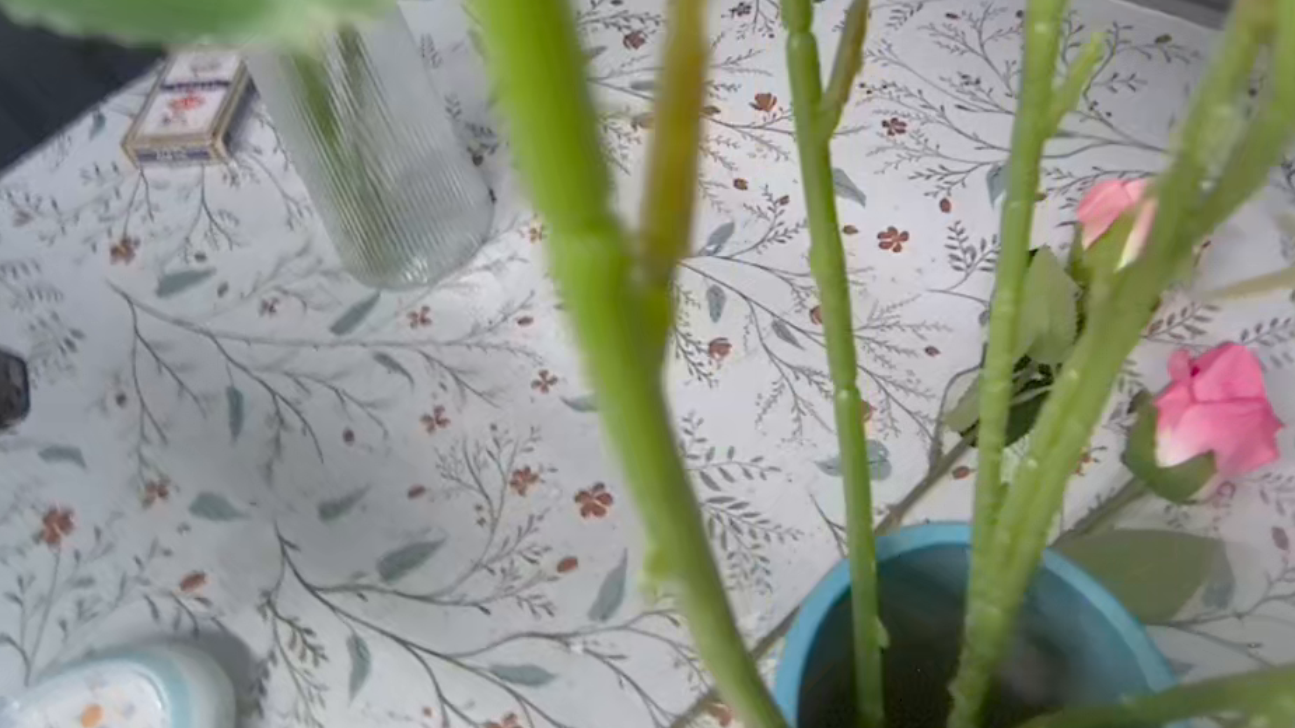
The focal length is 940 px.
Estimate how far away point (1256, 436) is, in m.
0.38
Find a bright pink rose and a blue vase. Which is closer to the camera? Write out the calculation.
Bright pink rose: at (1214, 415), depth ≈ 37.7 cm
Blue vase: at (1066, 648), depth ≈ 18.1 cm
Comparison: 18.1 < 37.7
Closer: blue vase
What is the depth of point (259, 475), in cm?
44.7
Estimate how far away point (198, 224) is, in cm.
55.0
